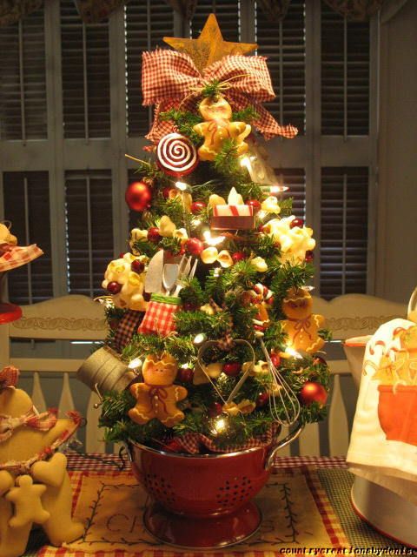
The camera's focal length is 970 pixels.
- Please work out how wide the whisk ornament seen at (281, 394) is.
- 0.04 meters.
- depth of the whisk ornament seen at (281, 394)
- 1.45 meters.
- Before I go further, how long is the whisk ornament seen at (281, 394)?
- 0.14 meters.
